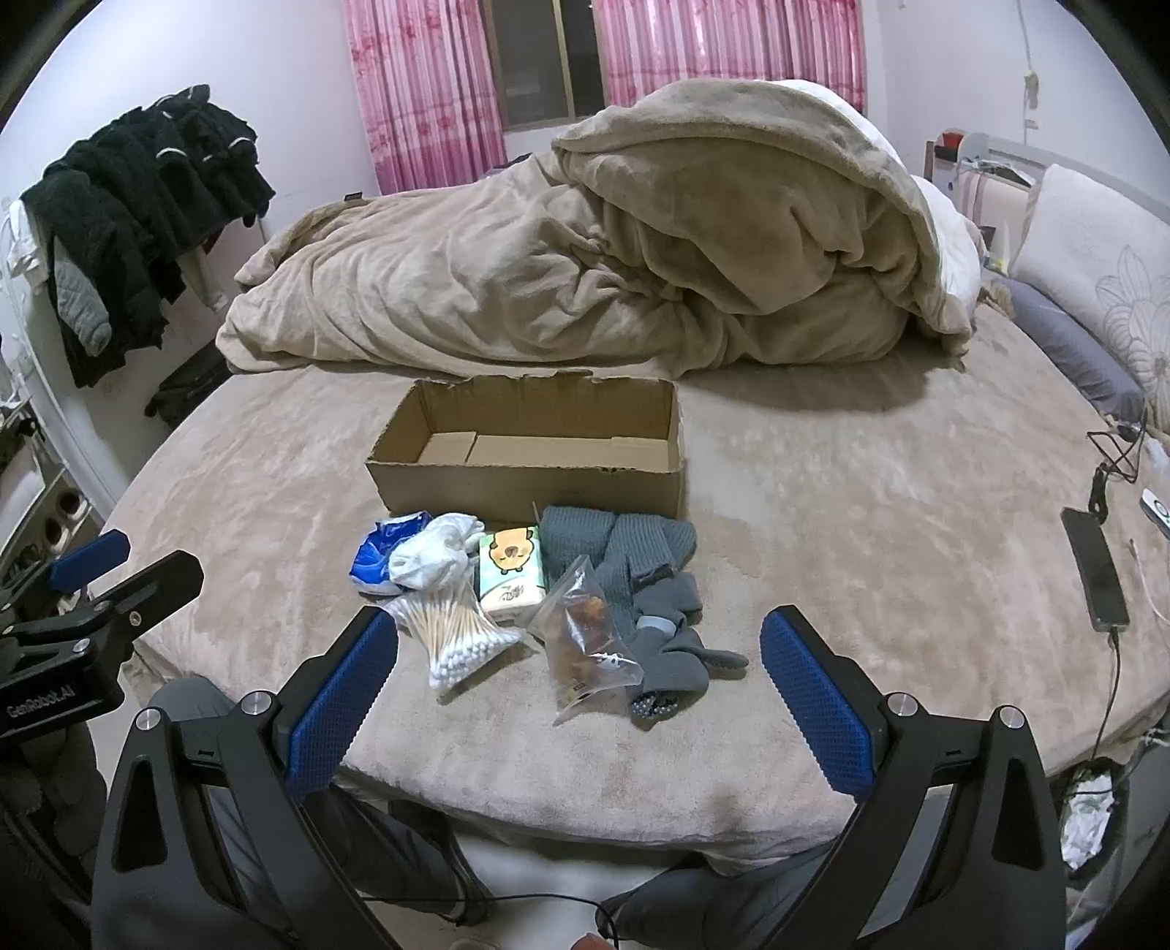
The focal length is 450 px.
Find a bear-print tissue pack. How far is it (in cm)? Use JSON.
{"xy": [510, 574], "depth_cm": 30.7}
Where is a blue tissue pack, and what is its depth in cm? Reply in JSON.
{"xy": [375, 557], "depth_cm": 32.9}
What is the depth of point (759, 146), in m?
0.28
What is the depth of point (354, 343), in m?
0.59
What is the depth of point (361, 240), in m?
0.64
